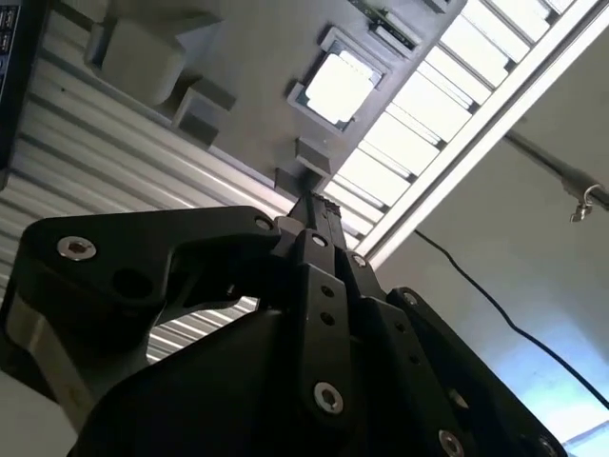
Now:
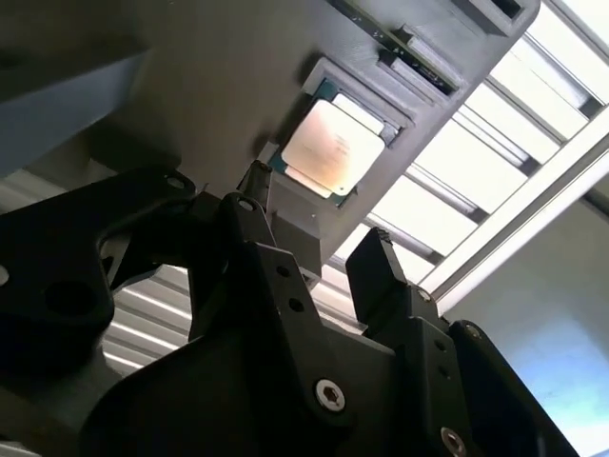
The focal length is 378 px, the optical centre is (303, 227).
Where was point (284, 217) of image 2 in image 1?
[304, 141]
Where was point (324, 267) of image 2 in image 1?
[331, 183]
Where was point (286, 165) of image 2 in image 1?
[308, 99]
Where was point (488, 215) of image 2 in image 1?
[446, 144]
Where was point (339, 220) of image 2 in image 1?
[342, 142]
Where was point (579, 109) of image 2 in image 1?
[504, 67]
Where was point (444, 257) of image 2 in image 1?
[417, 177]
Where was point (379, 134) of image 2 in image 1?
[369, 78]
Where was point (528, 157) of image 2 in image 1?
[472, 101]
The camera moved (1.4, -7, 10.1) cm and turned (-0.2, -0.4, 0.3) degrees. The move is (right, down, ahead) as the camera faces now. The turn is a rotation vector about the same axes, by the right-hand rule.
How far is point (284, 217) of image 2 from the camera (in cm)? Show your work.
In image 1: (304, 141)
Lens distortion: small
Corrected for the turn = (304, 141) rotated by (0.2, 0.4, -0.3) degrees = (306, 140)
Shift in y = 140 - 217 = -77 px
Pixels from centre = 140 - 227 = -87 px
Depth = (focal length * move down - pixels from centre * move ahead) / shift = (378 * (-7) - (-87) * 10.1) / (-77) = (-2646 - (-878.7)) / (-77) = -1767.3 / (-77) = 23.0 cm
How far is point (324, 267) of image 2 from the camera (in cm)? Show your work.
In image 1: (331, 183)
Lens distortion: small
Corrected for the turn = (331, 183) rotated by (0.2, 0.4, -0.3) degrees = (333, 181)
Shift in y = 181 - 267 = -86 px
Pixels from centre = 181 - 227 = -46 px
Depth = (focal length * move down - pixels from centre * move ahead) / shift = (378 * (-7) - (-46) * 10.1) / (-86) = (-2646 - (-464.6)) / (-86) = -2181.4 / (-86) = 25.4 cm
